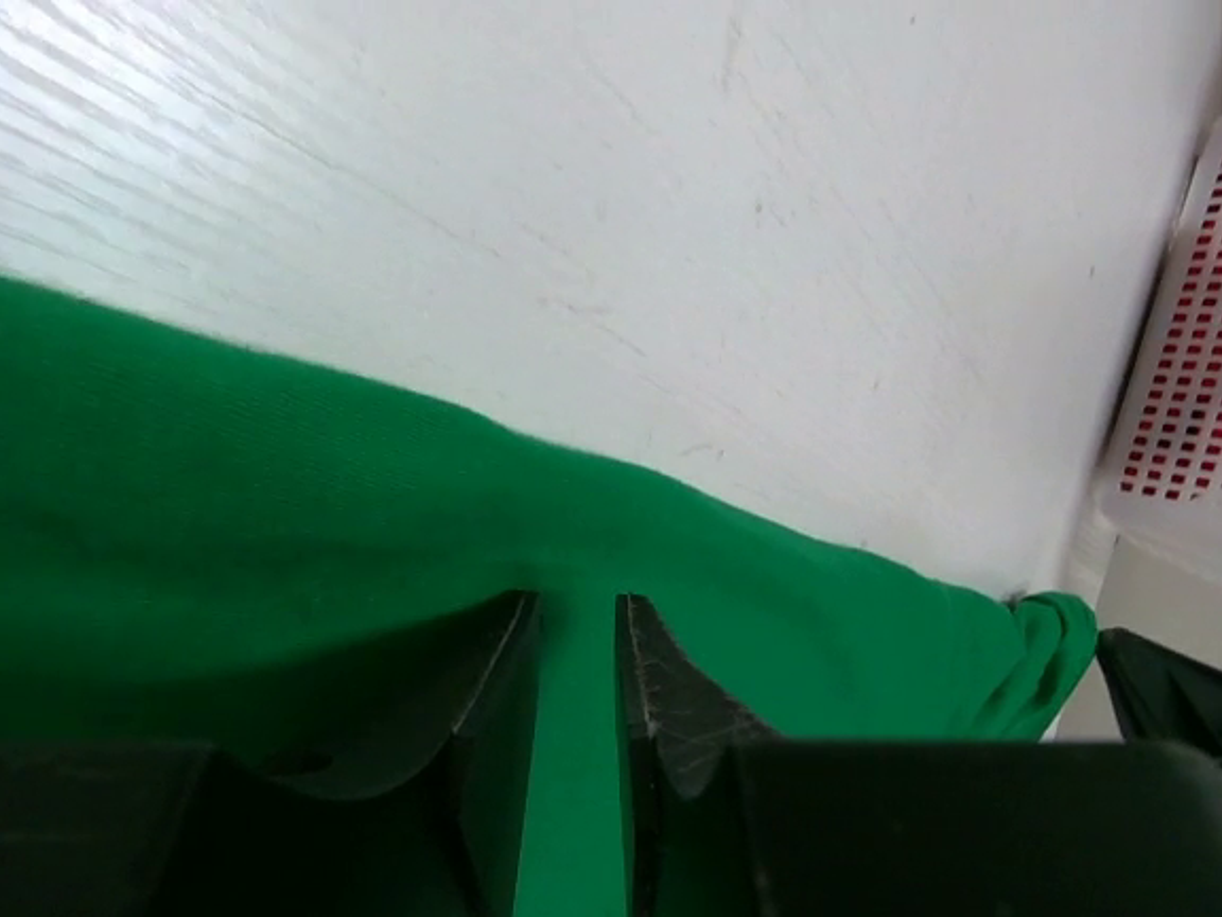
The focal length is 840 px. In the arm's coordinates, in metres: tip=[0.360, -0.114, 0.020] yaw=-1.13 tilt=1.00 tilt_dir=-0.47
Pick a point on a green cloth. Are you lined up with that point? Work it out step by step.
Green cloth: at (183, 514)
Where the gripper would land if it went straight down: (549, 601)
Gap right in the picture ≈ -0.062 m
Gap up in the picture ≈ 0.033 m
Picture right, in the arm's axes = (cos(yaw), sin(yaw)) = (cos(-1.13), sin(-1.13)) = (0.427, -0.904)
Picture up, in the arm's axes = (-sin(yaw), cos(yaw)) = (0.904, 0.427)
Move = gap right · picture right + gap up · picture up = -0.062 · (0.427, -0.904) + 0.033 · (0.904, 0.427) = (0.003, 0.070) m
Goal = tip + move = (0.360, -0.114) + (0.003, 0.070) = (0.363, -0.044) m
Distance to move = √(0.003² + 0.070²) = 0.070 m
Lined up (within 0.02 m)? 0.070 ≥ 0.02, so no
